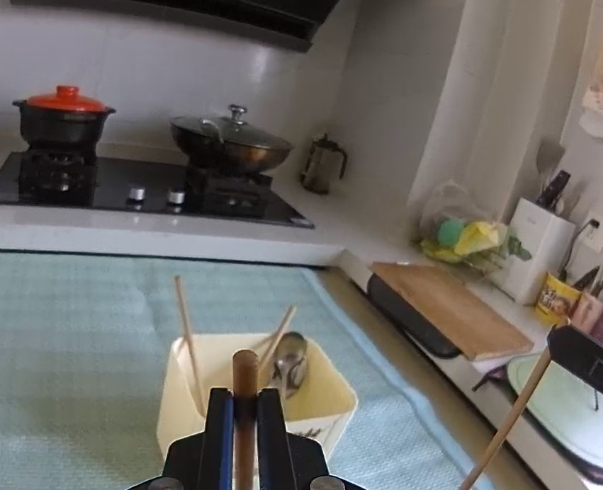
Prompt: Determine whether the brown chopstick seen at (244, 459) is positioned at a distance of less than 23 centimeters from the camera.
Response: yes

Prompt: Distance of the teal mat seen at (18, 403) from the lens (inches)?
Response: 15.2 inches

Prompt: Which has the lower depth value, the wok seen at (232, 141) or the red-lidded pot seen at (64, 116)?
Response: the red-lidded pot

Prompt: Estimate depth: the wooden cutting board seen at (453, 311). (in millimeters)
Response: 782 millimeters

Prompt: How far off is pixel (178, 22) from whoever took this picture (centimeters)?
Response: 109.5 centimeters

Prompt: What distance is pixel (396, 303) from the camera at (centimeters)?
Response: 81.8 centimeters

